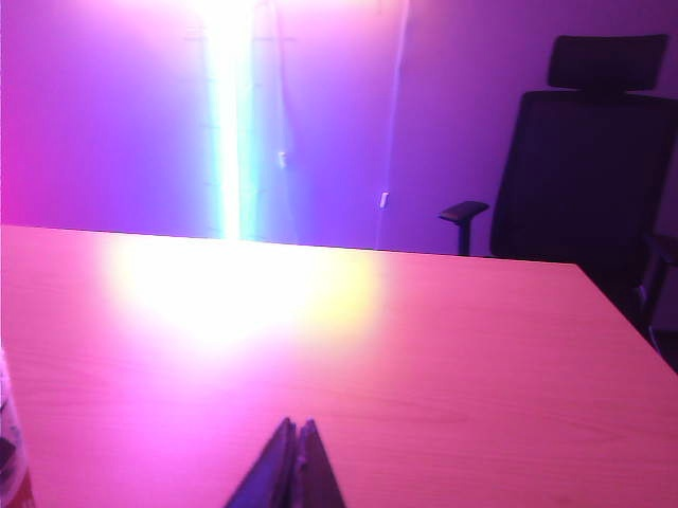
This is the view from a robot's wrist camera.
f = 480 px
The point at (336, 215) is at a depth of 2043 millimetres.
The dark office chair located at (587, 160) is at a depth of 1556 millimetres.
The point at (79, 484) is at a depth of 321 millimetres.
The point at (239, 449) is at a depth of 357 millimetres.
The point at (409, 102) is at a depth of 1790 millimetres.
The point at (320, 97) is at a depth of 1780 millimetres.
